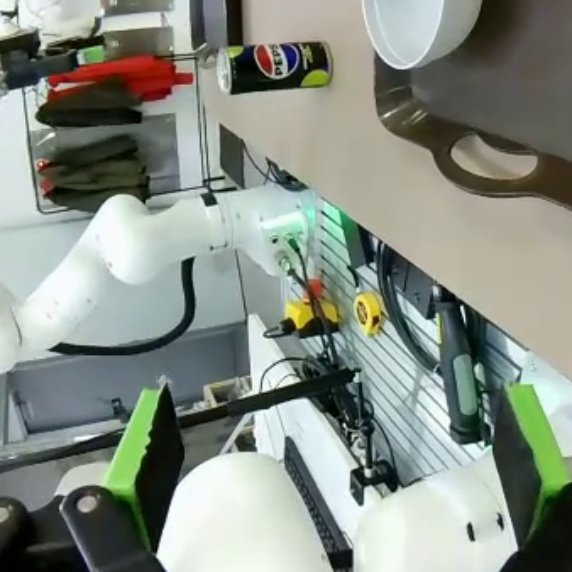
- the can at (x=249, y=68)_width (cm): 4.9
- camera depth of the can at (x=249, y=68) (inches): 24.1
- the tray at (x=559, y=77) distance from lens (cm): 34.2
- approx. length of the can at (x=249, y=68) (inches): 4.8
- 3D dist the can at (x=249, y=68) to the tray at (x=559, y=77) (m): 0.356
